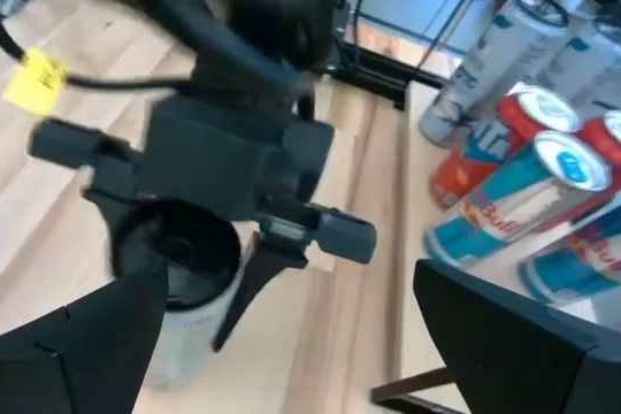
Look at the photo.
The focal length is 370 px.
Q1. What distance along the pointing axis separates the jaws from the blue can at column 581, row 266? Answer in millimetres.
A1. Approximately 174 mm

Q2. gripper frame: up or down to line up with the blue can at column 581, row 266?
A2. Down

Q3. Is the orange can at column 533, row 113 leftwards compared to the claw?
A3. No

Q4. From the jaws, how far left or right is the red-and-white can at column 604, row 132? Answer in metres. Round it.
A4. Right: 0.28 m

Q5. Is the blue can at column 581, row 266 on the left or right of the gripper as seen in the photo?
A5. Right

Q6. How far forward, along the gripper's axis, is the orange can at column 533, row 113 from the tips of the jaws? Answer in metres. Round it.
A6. Approximately 0.21 m

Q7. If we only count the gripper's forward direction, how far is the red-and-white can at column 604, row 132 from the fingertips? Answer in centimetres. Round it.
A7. Approximately 22 cm

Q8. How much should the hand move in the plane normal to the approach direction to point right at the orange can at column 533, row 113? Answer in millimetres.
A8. Right: 207 mm, up: 23 mm

